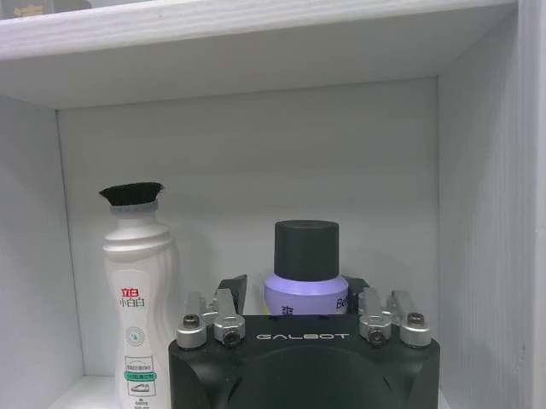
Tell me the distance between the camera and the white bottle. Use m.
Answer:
0.195m.
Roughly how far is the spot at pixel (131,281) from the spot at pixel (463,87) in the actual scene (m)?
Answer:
0.213m.
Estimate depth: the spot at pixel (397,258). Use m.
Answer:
0.231m.
